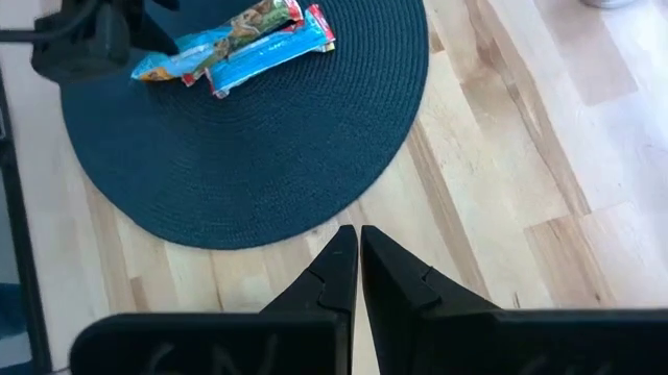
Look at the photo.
the bars at (235, 43) camera range: 30.7 cm
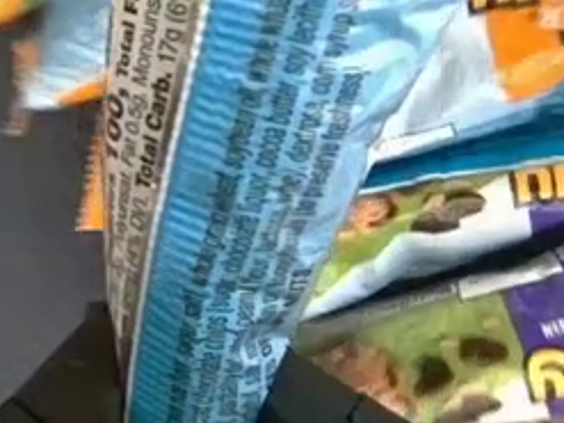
the light-blue bar at (206, 81) camera range: 6.1 cm
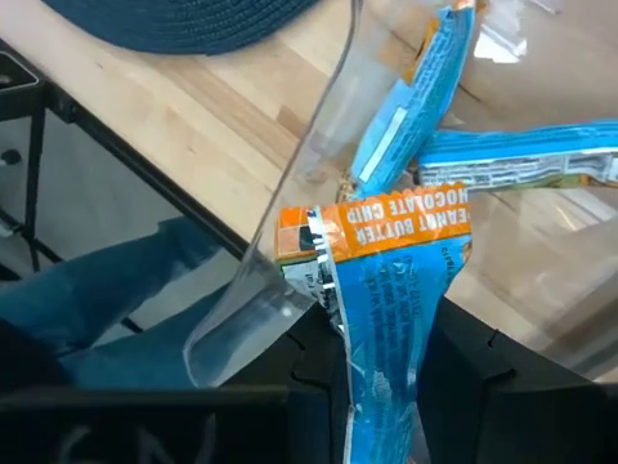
the blue granola bar at (380, 279) camera range: 7.8 cm
